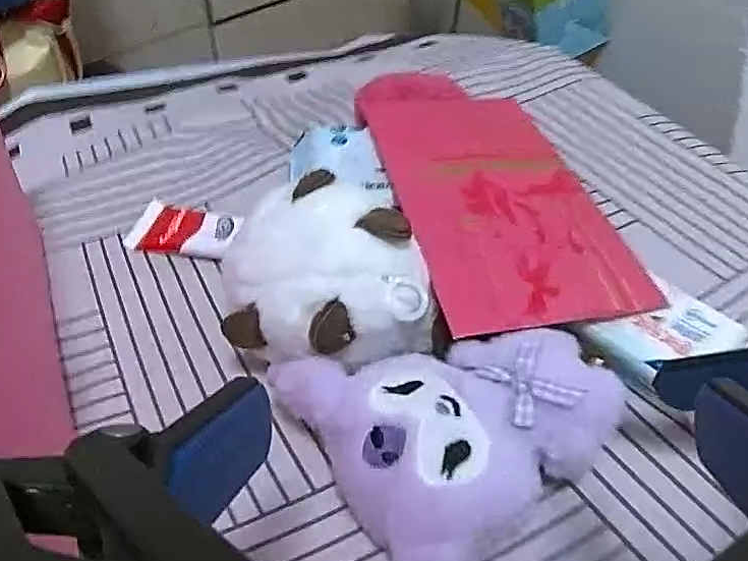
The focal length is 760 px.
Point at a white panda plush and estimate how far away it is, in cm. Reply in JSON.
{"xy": [330, 276], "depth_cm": 26.2}
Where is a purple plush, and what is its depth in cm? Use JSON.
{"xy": [457, 444], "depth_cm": 22.2}
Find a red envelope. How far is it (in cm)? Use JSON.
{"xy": [520, 215], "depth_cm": 32.9}
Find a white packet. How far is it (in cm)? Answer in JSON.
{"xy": [672, 336], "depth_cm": 28.0}
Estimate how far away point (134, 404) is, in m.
0.28
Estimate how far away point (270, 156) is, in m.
0.42
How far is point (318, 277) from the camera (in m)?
0.26
